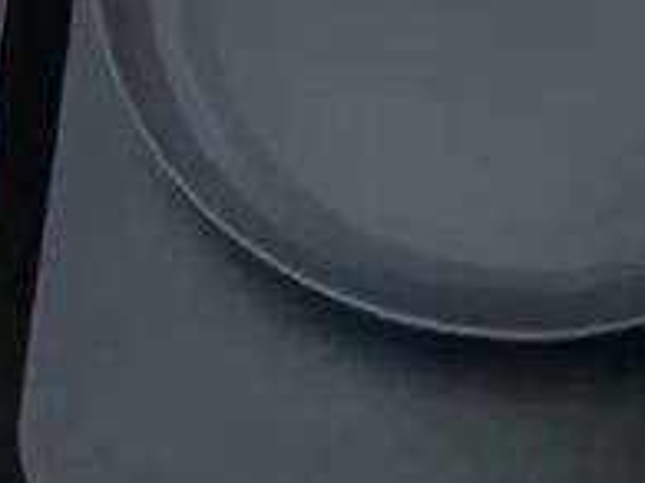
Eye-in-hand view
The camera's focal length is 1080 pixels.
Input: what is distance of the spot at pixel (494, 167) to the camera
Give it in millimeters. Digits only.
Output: 322
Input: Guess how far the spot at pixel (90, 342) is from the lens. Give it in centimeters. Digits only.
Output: 32.7
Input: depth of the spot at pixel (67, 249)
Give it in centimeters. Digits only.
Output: 33.8
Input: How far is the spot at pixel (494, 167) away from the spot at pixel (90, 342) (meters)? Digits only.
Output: 0.131
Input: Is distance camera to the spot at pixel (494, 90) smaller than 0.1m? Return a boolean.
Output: false
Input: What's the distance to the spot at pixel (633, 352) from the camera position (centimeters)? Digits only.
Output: 30.3
